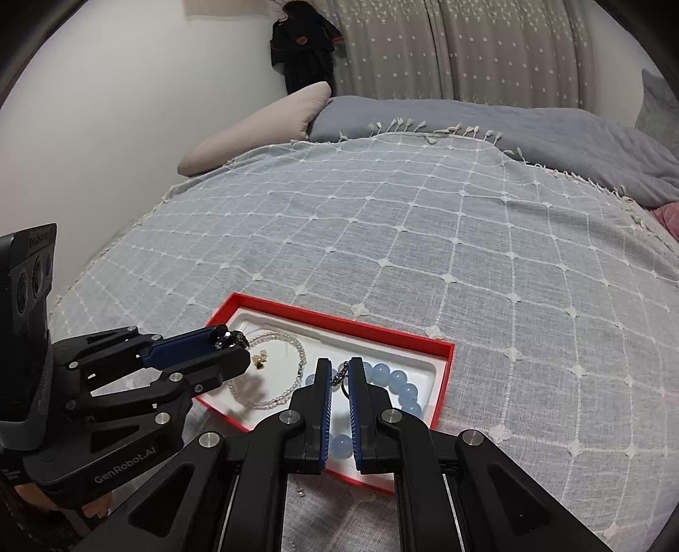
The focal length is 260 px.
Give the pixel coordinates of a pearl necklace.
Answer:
[276,370]

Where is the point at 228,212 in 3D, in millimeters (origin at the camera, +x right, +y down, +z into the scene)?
(-228, -179, 480)

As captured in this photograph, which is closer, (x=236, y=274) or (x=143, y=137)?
(x=236, y=274)

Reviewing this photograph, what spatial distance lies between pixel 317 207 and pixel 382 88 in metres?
2.059

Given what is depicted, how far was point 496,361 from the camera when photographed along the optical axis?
0.594ft

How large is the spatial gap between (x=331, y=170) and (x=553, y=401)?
561 mm

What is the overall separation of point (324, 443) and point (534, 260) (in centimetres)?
30.5

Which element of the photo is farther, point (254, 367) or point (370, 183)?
point (370, 183)

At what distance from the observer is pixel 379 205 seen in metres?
0.374

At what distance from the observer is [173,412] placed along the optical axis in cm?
8.9

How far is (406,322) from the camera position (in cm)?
22.4

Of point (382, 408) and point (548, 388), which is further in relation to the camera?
point (548, 388)

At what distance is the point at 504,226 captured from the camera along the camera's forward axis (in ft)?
0.971

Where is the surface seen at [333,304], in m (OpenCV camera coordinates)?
(-0.007, 0.004, 0.255)

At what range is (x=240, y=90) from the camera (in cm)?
133.9

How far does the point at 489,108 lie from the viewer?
712 mm

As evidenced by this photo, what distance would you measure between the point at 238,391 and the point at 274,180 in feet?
1.683

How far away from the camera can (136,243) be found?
1.704ft
